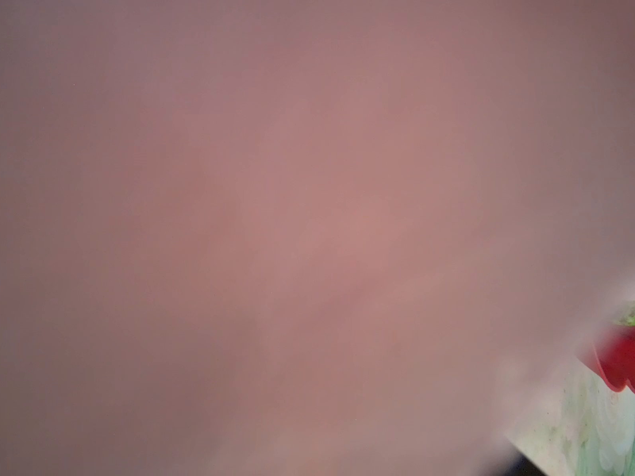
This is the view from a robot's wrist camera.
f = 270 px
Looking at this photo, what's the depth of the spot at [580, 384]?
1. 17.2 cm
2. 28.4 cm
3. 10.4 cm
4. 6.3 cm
2. 28.4 cm
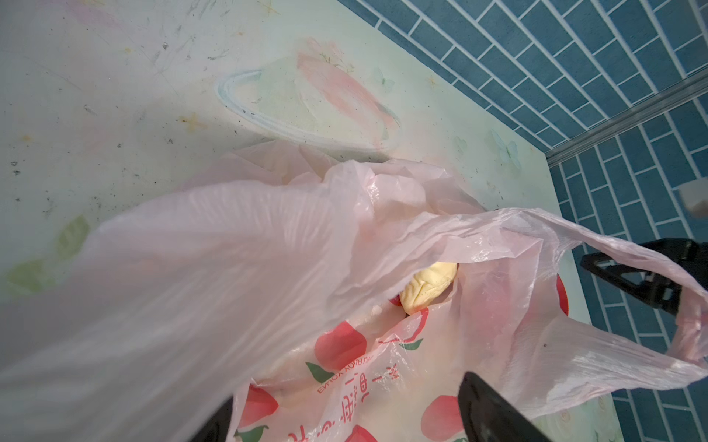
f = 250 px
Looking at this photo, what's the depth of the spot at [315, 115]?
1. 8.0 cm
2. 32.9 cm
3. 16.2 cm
2. 32.9 cm
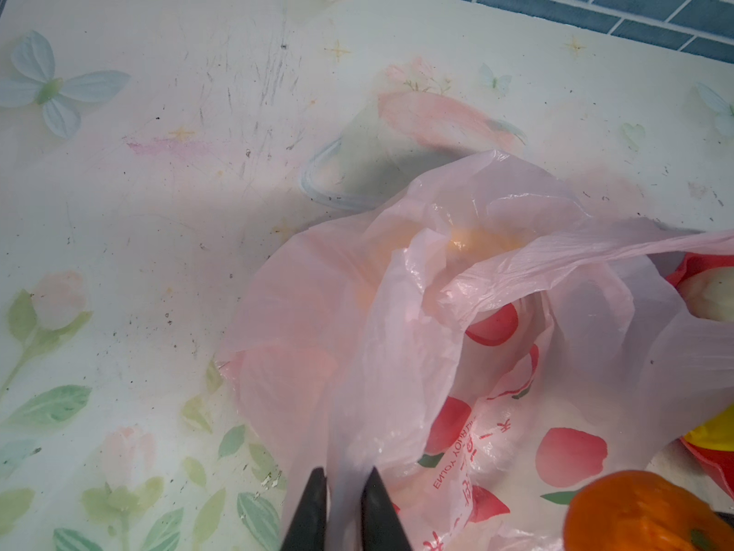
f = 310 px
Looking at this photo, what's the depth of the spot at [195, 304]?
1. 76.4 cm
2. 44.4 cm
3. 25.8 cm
3. 25.8 cm
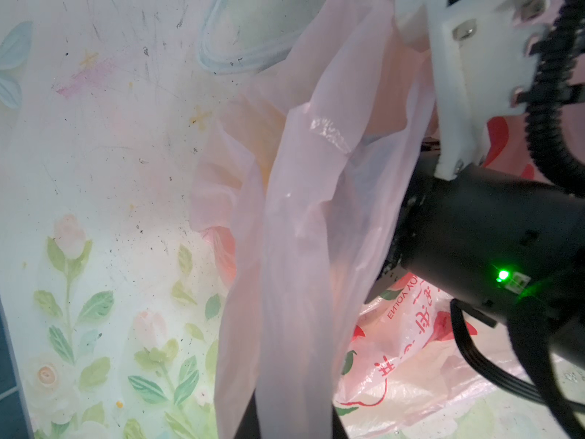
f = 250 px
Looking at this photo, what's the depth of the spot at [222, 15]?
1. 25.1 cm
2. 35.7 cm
1. 25.1 cm
